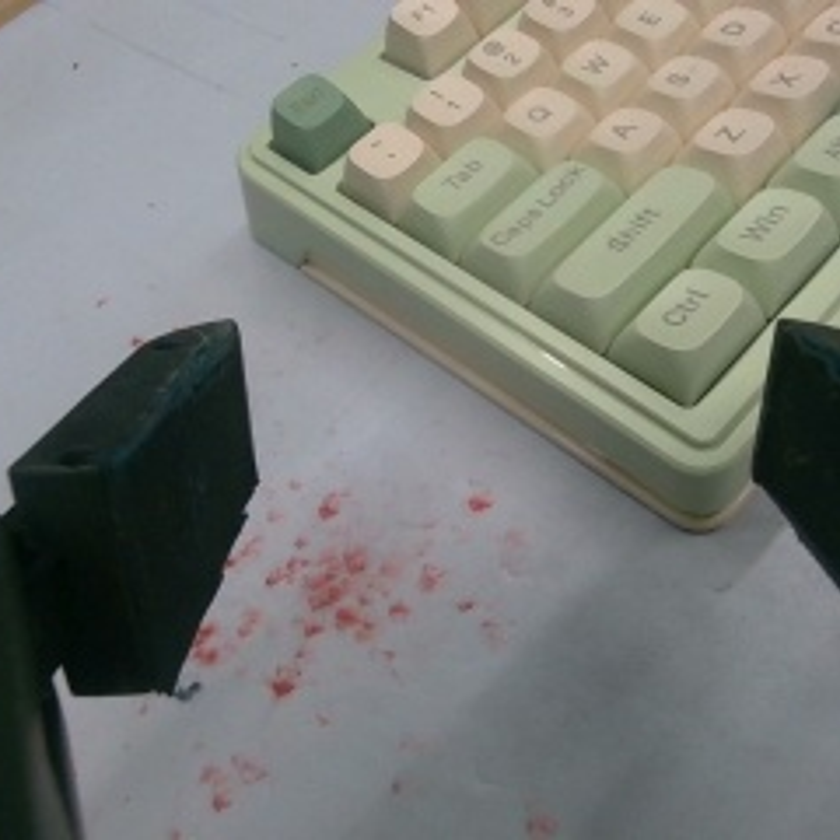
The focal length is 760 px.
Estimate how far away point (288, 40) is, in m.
0.269
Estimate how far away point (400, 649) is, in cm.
13.9
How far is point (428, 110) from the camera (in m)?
0.167
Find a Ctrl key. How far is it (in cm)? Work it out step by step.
Location: (698, 323)
Endpoints: (648, 379), (736, 285)
Apparent size = sqrt((736 - 648)^2 + (379 - 285)^2) = 129 px
Real size: about 2.2 cm
Depth = focal length * real size / apparent size = 760 * 2.2 / 129 = 13.0 cm
